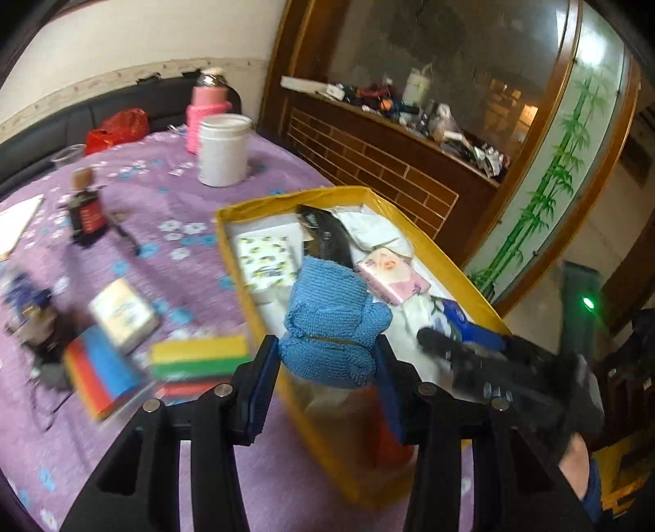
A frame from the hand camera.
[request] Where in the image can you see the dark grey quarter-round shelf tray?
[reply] Dark grey quarter-round shelf tray not found.
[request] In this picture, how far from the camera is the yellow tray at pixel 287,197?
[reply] 11.9 inches.
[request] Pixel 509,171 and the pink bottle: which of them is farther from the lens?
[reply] Pixel 509,171.
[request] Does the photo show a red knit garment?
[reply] No.
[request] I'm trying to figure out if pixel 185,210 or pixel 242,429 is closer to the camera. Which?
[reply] Pixel 242,429.
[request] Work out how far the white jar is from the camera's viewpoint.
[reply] 12.6 inches.
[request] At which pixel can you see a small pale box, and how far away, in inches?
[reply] 123,315, 6.5 inches
